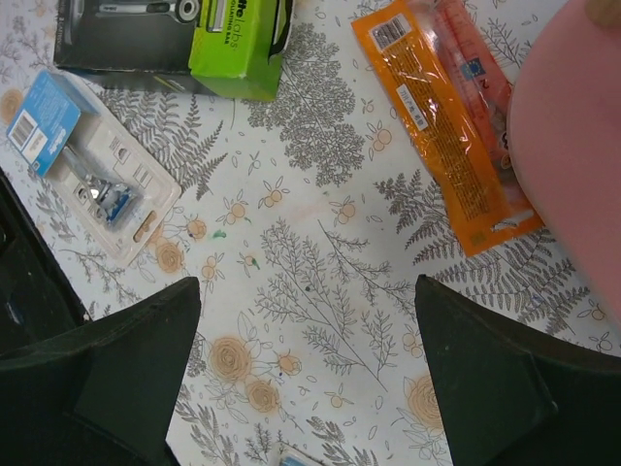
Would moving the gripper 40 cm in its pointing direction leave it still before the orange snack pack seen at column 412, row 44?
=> No.
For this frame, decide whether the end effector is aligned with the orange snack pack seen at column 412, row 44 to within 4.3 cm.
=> No.
